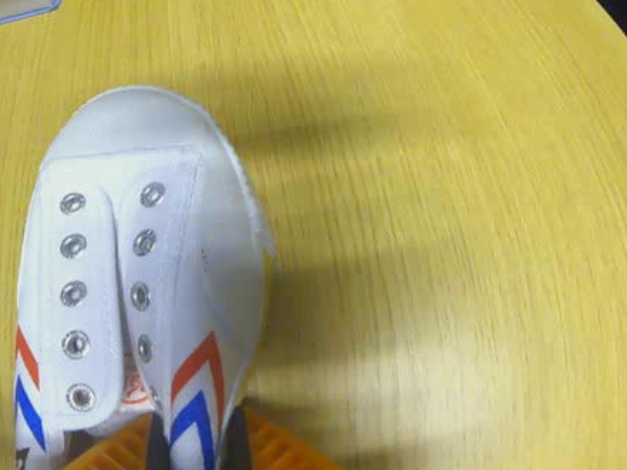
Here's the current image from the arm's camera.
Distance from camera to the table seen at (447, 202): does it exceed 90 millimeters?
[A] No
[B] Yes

[B]

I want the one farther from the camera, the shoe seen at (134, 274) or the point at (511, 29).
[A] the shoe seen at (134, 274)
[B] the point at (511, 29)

[B]

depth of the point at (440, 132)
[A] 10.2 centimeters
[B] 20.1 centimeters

[B]

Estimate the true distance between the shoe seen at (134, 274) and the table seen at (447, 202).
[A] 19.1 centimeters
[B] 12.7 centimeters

[B]

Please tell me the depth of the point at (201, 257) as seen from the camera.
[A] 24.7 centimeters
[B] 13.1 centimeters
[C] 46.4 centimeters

[B]

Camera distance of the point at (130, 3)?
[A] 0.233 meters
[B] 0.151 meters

[A]

